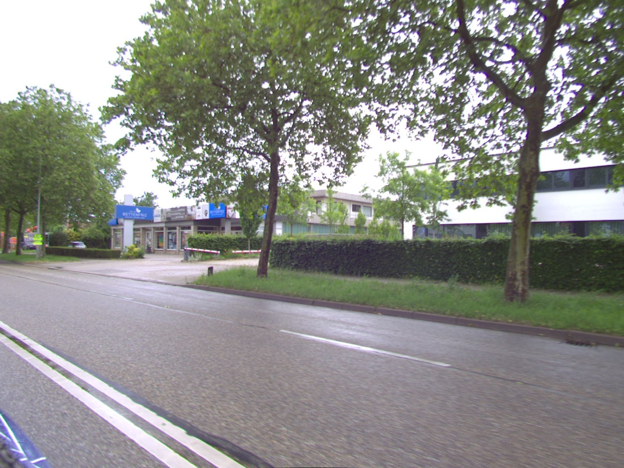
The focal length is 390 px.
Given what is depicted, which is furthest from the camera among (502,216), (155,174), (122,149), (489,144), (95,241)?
(95,241)

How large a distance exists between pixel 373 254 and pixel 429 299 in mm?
7279

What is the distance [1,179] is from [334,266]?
29.6 metres

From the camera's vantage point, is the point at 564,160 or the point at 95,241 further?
the point at 95,241

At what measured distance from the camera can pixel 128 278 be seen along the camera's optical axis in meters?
18.4

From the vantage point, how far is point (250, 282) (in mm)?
13360

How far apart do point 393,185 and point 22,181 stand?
98.4ft

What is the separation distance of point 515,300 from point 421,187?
1207cm

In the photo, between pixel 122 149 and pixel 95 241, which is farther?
pixel 95 241

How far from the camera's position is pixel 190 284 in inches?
594

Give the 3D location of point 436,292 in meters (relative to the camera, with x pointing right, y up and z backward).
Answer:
(3.27, -1.49, -10.17)

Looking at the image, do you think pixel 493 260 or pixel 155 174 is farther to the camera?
pixel 155 174

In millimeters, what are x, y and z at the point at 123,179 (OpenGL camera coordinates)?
(-18542, 5148, -38365)

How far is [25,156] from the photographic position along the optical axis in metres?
31.1

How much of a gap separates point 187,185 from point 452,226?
22761 millimetres

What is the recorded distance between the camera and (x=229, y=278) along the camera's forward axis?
48.6 ft

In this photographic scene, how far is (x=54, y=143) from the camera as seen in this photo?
31835 mm

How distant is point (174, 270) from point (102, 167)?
64.2 ft

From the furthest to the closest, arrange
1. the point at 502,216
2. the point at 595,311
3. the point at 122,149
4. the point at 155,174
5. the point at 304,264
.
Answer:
the point at 502,216 → the point at 304,264 → the point at 155,174 → the point at 122,149 → the point at 595,311

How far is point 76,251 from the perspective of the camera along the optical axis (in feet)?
132

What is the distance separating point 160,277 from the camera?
18.8 m

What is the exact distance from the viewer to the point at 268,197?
17.3 m

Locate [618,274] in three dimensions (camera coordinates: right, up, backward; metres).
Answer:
(8.98, -1.16, -11.33)
